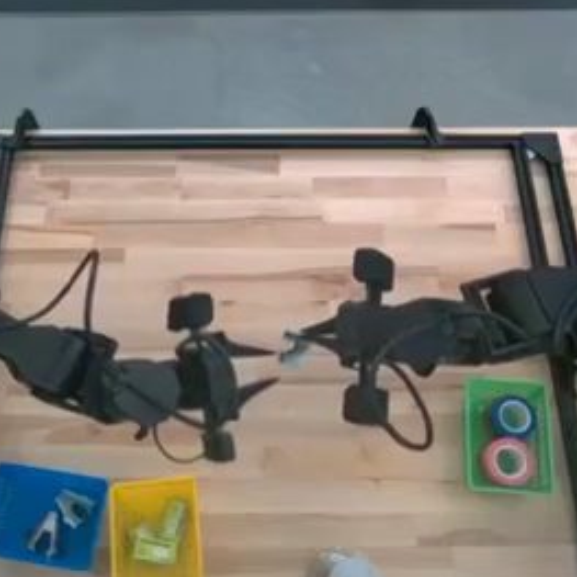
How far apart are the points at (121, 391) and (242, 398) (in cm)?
17.2
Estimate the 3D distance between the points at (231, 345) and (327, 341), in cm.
10.8
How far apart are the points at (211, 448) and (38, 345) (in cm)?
21.2
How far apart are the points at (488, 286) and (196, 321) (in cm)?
30.4
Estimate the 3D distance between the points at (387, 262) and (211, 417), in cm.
26.0
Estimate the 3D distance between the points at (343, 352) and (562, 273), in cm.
23.3
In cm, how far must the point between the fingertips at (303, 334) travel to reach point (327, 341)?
4.2
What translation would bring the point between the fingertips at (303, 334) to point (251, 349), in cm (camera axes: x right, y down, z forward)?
-6.2, 1.4, -2.6
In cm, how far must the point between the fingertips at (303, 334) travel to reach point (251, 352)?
6.9
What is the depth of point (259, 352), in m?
0.80
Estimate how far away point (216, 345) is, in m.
0.77
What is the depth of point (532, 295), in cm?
66.5
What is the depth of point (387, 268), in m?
0.78
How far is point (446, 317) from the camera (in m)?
0.63
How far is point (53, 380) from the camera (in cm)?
69.7
